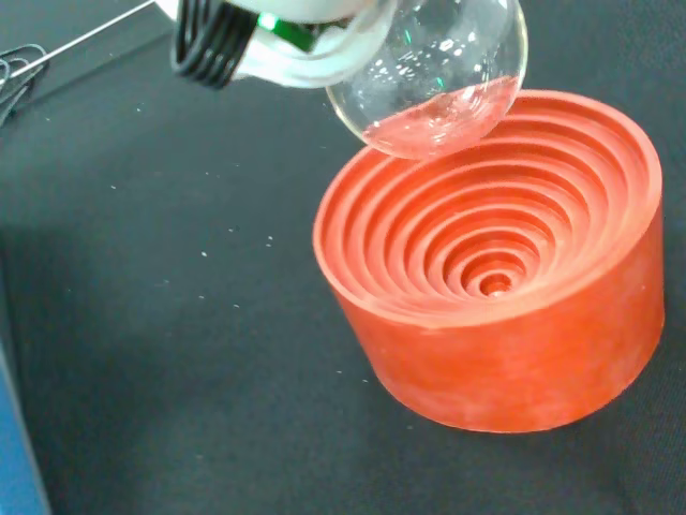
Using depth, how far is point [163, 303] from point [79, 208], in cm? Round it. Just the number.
10

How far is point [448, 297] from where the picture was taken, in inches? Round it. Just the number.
7

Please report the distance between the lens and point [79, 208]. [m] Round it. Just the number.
0.34

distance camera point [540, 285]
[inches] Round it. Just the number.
6

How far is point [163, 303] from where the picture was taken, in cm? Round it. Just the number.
27

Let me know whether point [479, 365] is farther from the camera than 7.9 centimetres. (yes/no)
Yes.

